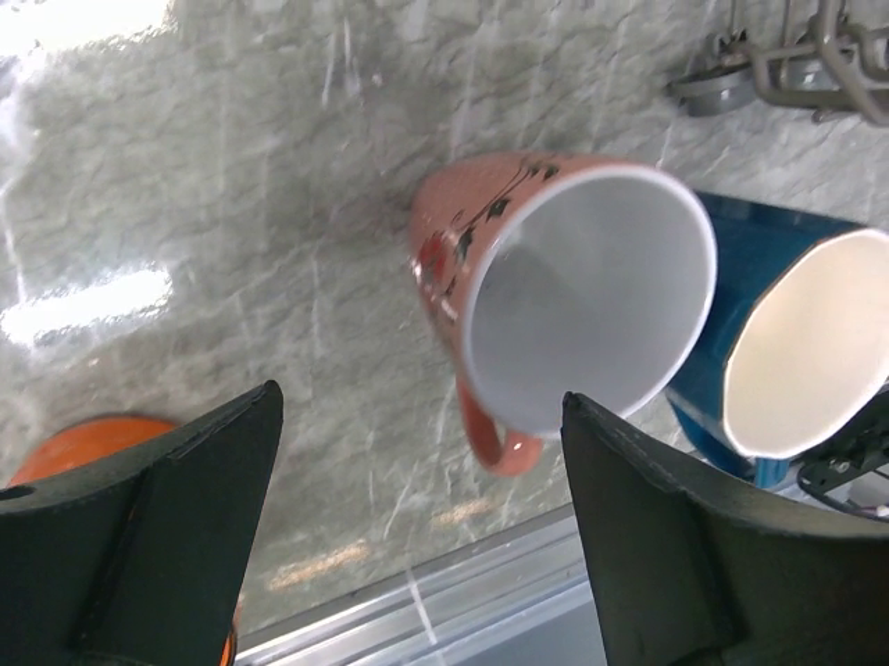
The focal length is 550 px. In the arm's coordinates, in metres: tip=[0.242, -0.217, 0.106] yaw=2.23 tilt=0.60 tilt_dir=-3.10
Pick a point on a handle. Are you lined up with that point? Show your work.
Handle: pixel (514, 457)
Going straight down, the gripper lands at: (347, 294)
Error right in the image ≈ 0.040 m
Error up in the image ≈ -0.038 m
Image right, in the arm's axes = (cos(yaw), sin(yaw)) = (cos(2.23), sin(2.23)) = (-0.612, 0.790)
Image up, in the arm's axes = (-sin(yaw), cos(yaw)) = (-0.790, -0.612)
Move = error right · image right + error up · image up = 0.040 · (-0.612, 0.790) + (-0.038) · (-0.790, -0.612) = (0.006, 0.055) m
Target = tip + move = (0.242, -0.217) + (0.006, 0.055) = (0.248, -0.162) m
Length of the move = √(0.006² + 0.055²) = 0.055 m
Lined up (within 0.02 m)? 0.055 ≥ 0.02, so no
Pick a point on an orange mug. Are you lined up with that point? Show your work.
Orange mug: pixel (563, 269)
Going straight down, the gripper lands at: (347, 294)
Error right in the image ≈ 0.080 m
Error up in the image ≈ 0.014 m
Image right, in the arm's axes = (cos(yaw), sin(yaw)) = (cos(2.23), sin(2.23)) = (-0.612, 0.790)
Image up, in the arm's axes = (-sin(yaw), cos(yaw)) = (-0.790, -0.612)
Move = error right · image right + error up · image up = 0.080 · (-0.612, 0.790) + 0.014 · (-0.790, -0.612) = (-0.060, 0.055) m
Target = tip + move = (0.242, -0.217) + (-0.060, 0.055) = (0.182, -0.162) m
Length of the move = √((-0.060)² + 0.055²) = 0.081 m
Lined up (within 0.02 m)? 0.081 ≥ 0.02, so no
